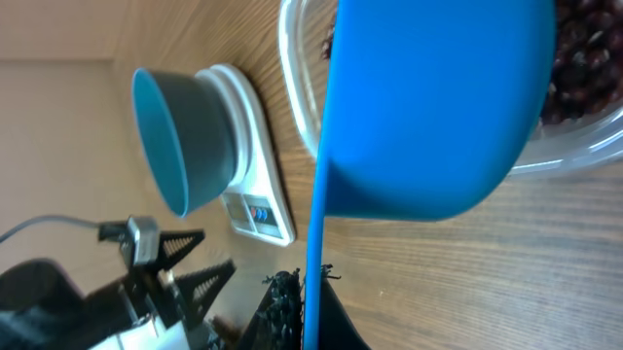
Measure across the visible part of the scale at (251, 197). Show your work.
Real size ~ 22.1 cm
Edges: (219, 64), (264, 240)
Apparent size = sqrt((264 - 219)**2 + (240 - 64)**2) = 182 px
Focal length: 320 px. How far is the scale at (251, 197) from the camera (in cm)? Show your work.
Depth = focal length * real size / apparent size = 320 * 22.1 / 182 = 38.9 cm
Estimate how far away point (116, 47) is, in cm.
87.8
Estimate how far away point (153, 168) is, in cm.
41.3
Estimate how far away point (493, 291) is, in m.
0.198
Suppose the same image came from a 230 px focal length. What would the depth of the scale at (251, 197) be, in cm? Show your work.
Depth = focal length * real size / apparent size = 230 * 22.1 / 182 = 27.9 cm
